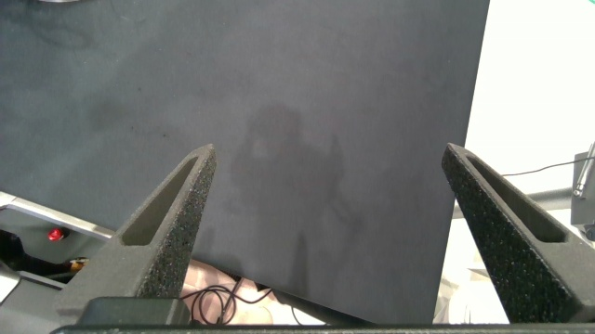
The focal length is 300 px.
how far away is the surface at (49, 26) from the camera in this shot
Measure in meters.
0.315m.
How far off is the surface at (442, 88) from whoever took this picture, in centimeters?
44.2cm.
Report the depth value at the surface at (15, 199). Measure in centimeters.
27.6cm.
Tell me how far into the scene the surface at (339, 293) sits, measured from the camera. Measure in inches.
13.5in.
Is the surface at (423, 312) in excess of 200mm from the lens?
Yes.
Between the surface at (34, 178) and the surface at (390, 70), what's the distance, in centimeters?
42.8cm.
